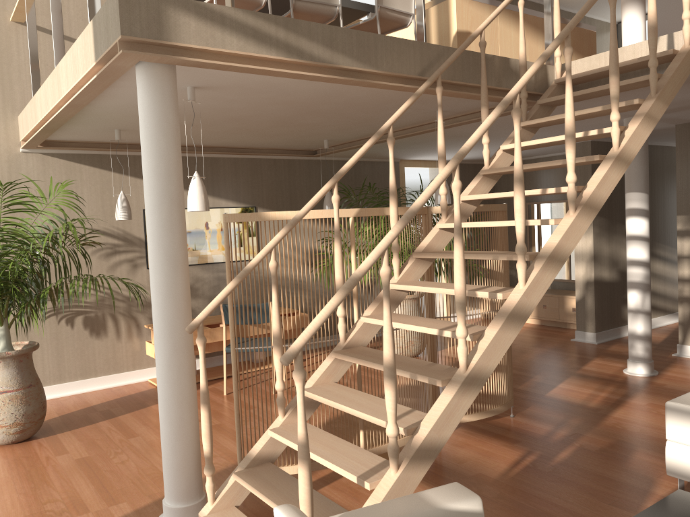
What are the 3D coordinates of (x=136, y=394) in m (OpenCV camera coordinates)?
(-2.01, 1.32, 5.77)

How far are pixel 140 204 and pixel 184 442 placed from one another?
3.73 metres

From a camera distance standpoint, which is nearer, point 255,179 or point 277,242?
point 277,242

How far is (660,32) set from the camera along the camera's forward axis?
24.7ft

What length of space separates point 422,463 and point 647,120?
238 cm

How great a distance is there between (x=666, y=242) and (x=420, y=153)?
3504 millimetres

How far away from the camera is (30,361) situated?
4.63 meters

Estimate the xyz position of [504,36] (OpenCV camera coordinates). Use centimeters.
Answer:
(156, -217, 583)

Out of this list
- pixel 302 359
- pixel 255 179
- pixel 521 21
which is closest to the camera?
pixel 302 359

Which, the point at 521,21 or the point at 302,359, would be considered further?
the point at 521,21

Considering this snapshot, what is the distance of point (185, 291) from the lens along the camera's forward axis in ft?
10.2

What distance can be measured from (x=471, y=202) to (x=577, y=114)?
869 millimetres

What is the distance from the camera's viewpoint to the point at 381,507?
2.04m

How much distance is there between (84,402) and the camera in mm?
5602

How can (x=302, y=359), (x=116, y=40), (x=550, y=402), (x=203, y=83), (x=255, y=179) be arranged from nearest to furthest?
(x=302, y=359) → (x=116, y=40) → (x=203, y=83) → (x=550, y=402) → (x=255, y=179)

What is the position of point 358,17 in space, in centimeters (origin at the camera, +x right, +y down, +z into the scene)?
(12, -217, 538)

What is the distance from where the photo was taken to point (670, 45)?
3944 millimetres

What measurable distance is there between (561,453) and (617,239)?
13.7 ft

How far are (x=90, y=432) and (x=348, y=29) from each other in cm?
362

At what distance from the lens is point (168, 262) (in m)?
3.06

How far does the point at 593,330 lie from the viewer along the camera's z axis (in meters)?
7.06

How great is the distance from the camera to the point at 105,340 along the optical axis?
6088 millimetres

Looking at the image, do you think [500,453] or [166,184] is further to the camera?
[500,453]
